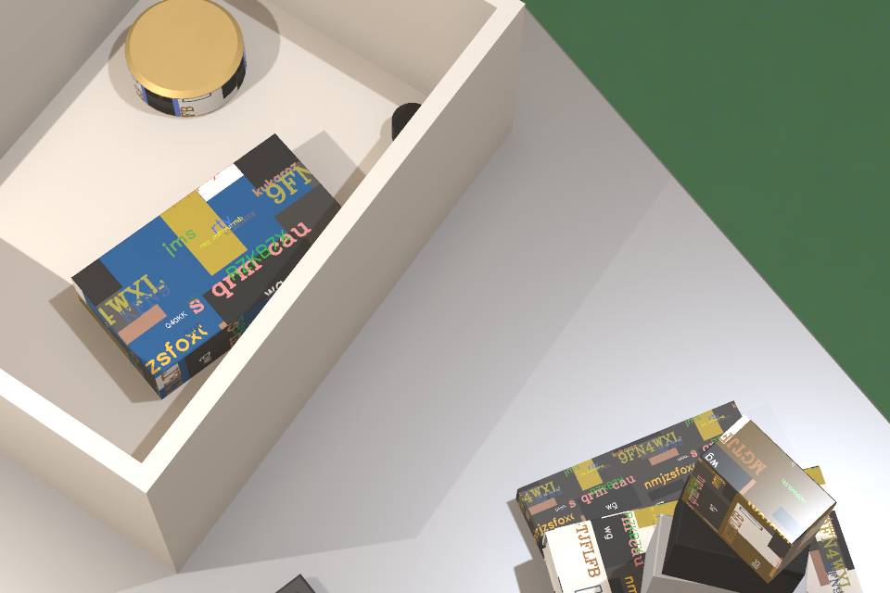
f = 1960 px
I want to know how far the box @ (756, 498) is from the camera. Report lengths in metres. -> 1.02 m
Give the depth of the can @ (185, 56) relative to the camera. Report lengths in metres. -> 1.40 m
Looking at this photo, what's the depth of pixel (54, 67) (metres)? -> 1.39 m
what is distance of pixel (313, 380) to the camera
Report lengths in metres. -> 1.32 m
